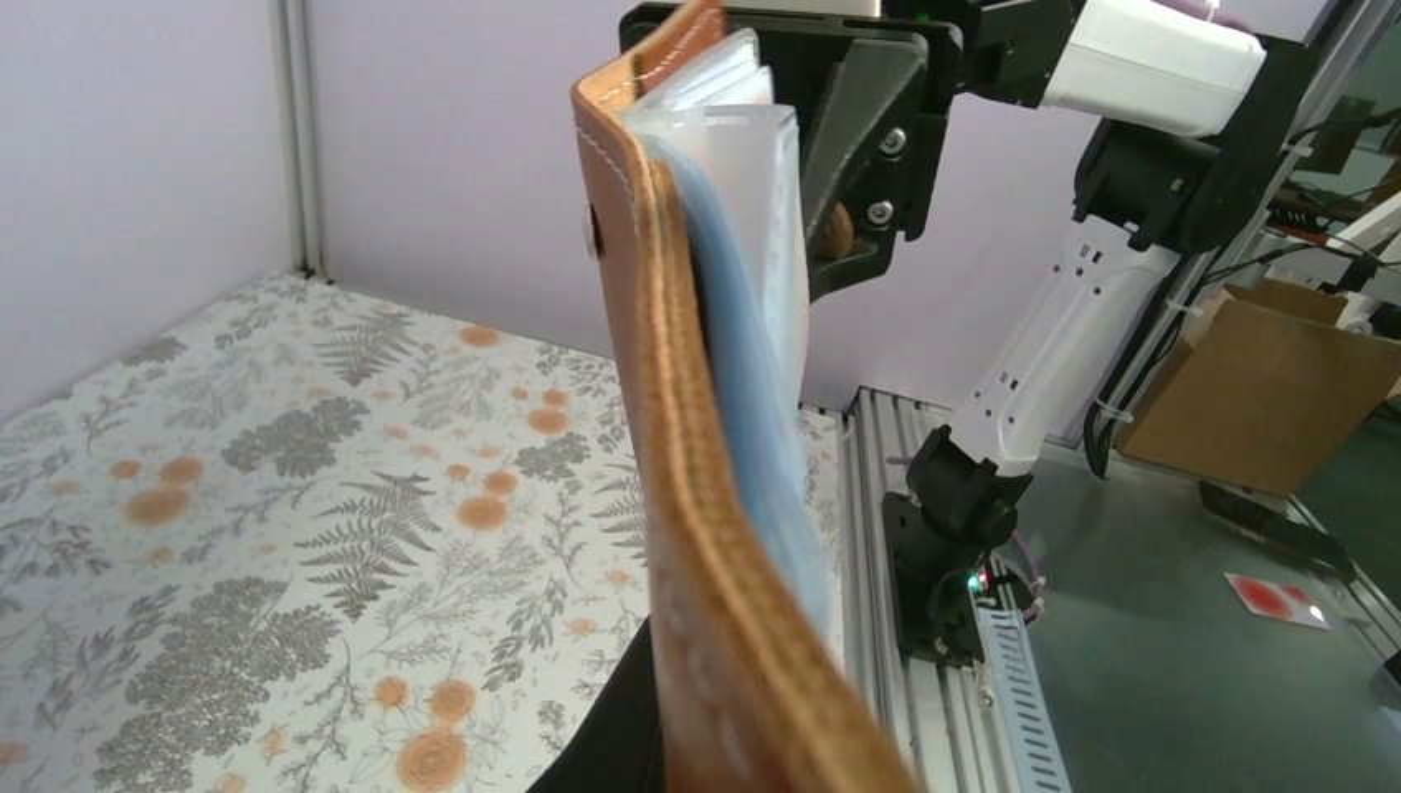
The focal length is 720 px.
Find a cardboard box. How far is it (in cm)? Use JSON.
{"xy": [1271, 380], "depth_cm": 83.5}
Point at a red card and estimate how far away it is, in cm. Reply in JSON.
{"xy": [1276, 602], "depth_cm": 73.4}
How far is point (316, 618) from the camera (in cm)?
49.0
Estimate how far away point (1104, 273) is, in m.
0.474
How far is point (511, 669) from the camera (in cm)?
49.1
